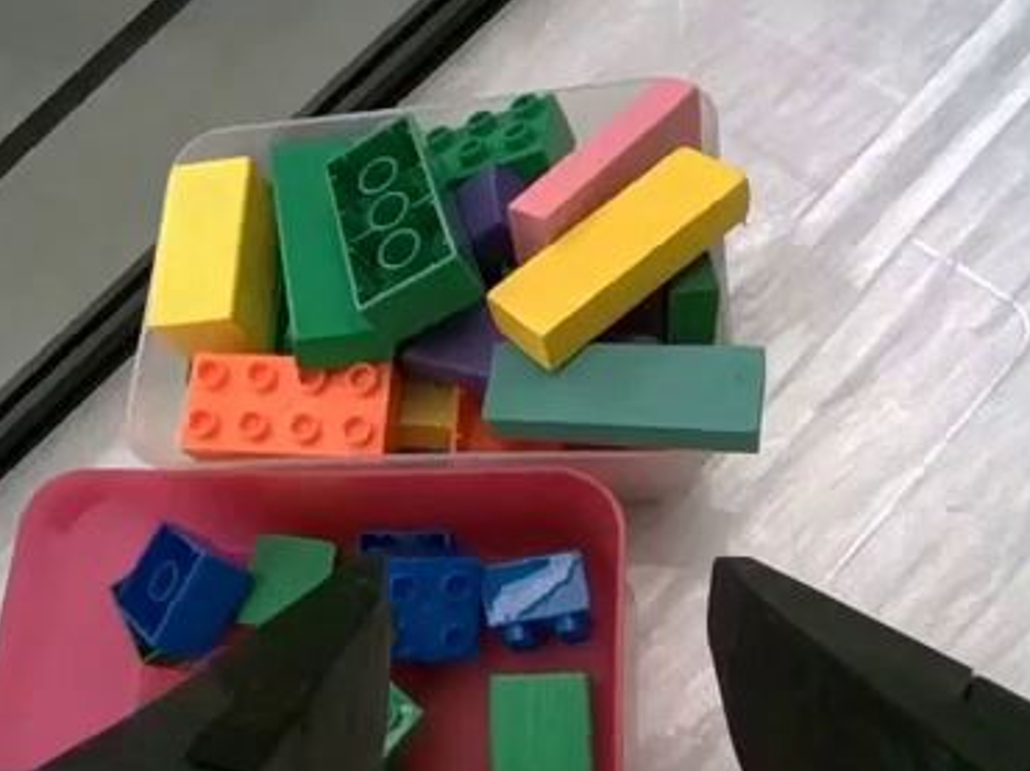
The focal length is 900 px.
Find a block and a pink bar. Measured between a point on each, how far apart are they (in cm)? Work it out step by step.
Block: at (661, 224), depth ≈ 24.5 cm
Pink bar: at (652, 126), depth ≈ 26.6 cm
Offset in the image plane ≈ 3.4 cm
Depth offset = 26.6 - 24.5 = 2.1 cm
Straight-line distance = √(offset in the image plane² + depth offset²) = √(3.4² + 2.1²) = 4.0 cm
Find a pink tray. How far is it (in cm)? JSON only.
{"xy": [73, 680], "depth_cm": 28.8}
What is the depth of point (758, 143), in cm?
34.5
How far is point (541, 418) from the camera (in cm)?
24.2
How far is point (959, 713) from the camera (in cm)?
6.6
